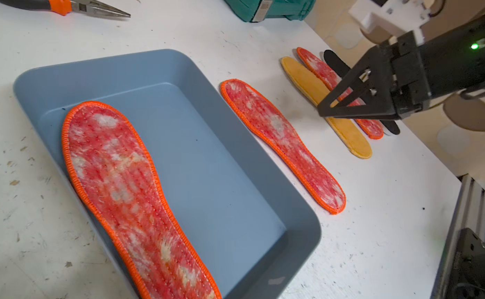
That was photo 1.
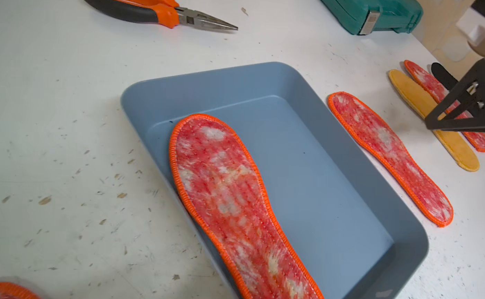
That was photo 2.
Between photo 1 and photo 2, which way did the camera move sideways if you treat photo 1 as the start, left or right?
left
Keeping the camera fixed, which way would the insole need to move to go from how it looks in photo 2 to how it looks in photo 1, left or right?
left
